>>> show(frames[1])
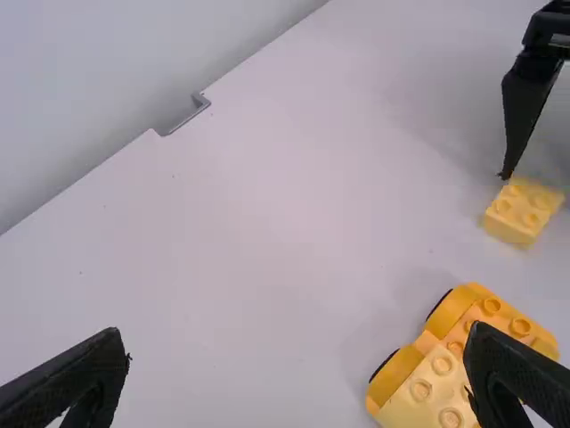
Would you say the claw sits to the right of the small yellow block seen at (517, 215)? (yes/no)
no
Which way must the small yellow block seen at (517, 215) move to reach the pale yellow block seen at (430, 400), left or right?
left
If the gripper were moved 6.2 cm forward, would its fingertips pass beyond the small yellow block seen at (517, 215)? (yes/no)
no
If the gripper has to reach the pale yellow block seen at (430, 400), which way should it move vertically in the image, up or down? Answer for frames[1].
down
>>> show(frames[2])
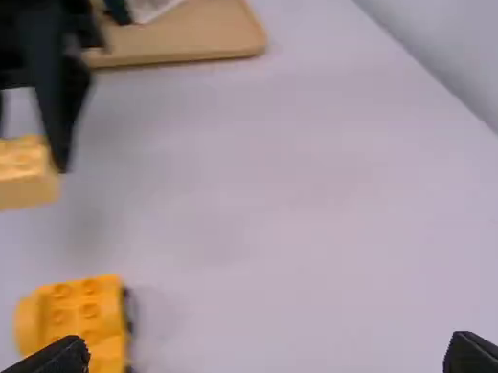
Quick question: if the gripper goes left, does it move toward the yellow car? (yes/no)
yes
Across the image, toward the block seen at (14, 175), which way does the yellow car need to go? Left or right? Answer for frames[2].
left
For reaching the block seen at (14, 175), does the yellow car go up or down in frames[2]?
up
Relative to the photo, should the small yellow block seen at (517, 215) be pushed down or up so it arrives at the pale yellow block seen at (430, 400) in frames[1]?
down
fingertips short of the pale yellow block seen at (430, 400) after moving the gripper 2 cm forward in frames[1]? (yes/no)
yes
